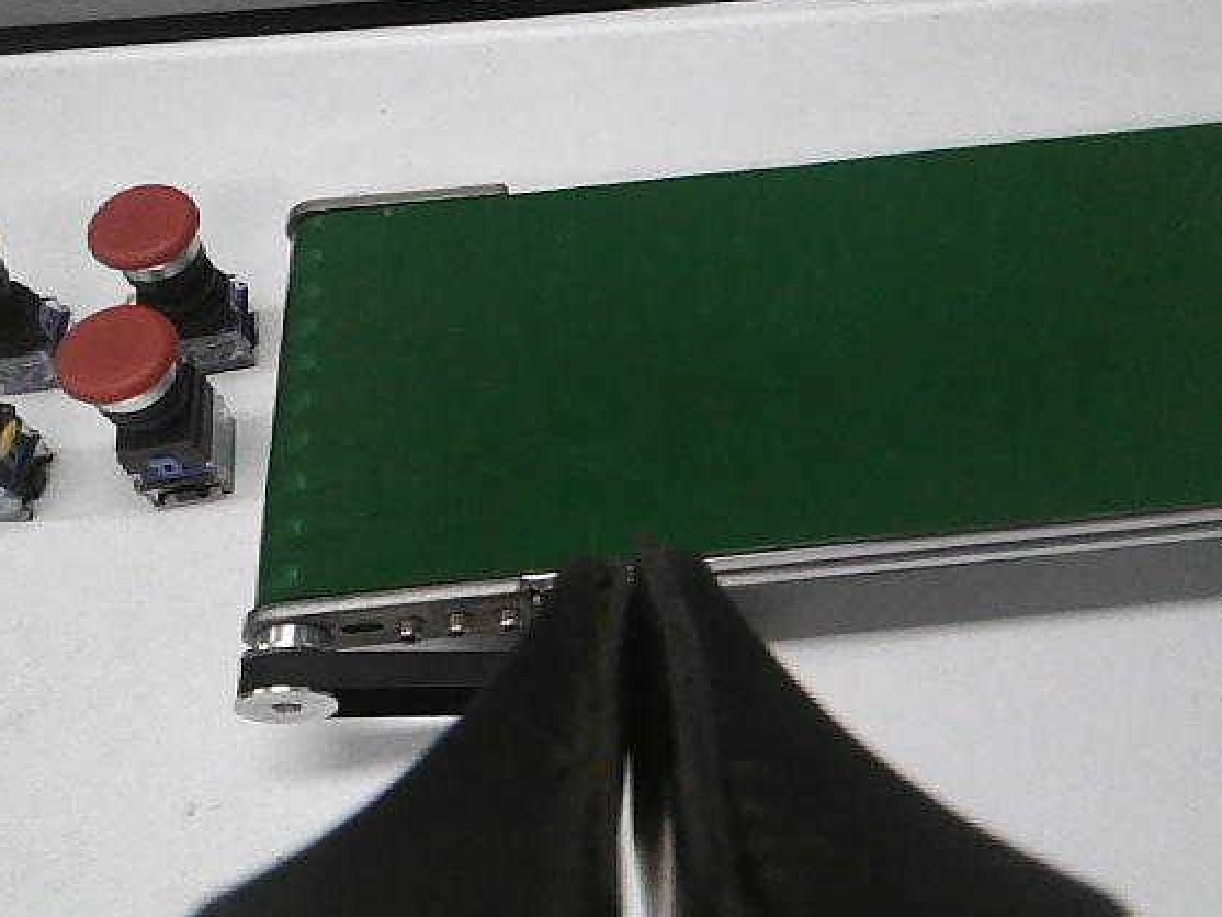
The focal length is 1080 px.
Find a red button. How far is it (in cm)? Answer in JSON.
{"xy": [143, 229], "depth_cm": 37.8}
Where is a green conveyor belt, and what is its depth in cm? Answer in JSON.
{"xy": [1054, 330], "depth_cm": 34.9}
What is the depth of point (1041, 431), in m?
0.33
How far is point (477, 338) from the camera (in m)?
0.35
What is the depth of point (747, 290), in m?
0.36
